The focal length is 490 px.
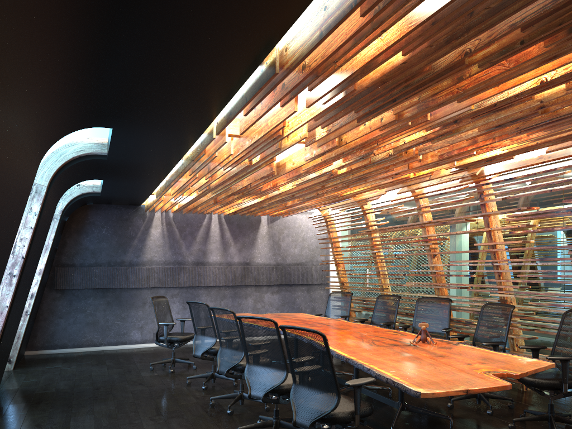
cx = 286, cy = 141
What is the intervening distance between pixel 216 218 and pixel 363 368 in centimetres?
785

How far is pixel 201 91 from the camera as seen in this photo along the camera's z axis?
4.09 metres

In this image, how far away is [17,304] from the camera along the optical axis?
19.8 feet

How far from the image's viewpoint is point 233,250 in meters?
11.6

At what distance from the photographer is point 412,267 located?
31.9ft

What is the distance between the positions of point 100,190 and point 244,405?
16.8 feet

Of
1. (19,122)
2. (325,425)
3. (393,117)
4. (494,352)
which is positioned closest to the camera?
(19,122)

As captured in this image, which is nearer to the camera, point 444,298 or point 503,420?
point 503,420

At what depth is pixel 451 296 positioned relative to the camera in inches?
286

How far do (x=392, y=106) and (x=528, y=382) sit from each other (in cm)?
306

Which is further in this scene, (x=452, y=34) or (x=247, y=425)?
(x=247, y=425)

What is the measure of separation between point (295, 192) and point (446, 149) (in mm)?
3390

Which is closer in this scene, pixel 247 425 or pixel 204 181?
pixel 247 425

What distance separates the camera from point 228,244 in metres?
11.6

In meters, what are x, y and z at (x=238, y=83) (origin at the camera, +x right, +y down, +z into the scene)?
(-0.38, -0.46, 3.94)

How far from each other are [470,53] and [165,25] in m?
1.92

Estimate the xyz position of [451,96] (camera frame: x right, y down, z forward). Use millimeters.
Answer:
(1289, -349, 3825)

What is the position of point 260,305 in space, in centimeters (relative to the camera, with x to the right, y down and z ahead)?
(-61, 386, 1153)

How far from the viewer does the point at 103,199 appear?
9.84 metres

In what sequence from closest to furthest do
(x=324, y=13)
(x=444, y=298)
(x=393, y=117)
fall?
1. (x=324, y=13)
2. (x=393, y=117)
3. (x=444, y=298)

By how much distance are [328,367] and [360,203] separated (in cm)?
558

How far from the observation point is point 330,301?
9.33 meters

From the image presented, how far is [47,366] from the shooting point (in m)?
8.39
